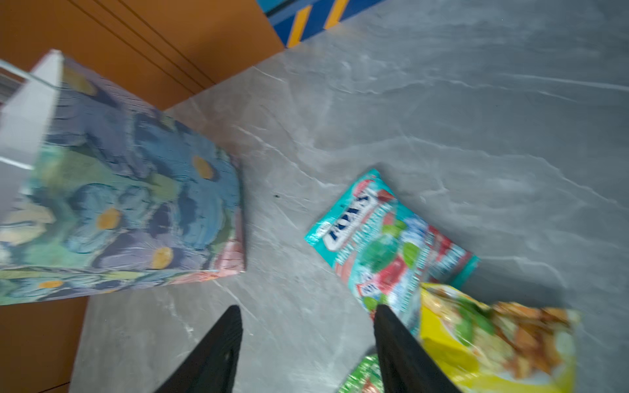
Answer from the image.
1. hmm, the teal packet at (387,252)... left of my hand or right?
Right.
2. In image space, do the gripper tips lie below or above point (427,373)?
Above.
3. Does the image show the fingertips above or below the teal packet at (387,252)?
Below.
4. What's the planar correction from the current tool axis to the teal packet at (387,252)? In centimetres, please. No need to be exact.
Right by 9cm, down by 8cm.
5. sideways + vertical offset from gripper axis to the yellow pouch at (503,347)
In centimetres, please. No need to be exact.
Right by 16cm, down by 10cm.
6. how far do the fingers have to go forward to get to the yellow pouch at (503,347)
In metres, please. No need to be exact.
0.05m.
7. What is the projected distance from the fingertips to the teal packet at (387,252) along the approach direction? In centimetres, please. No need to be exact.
13cm.
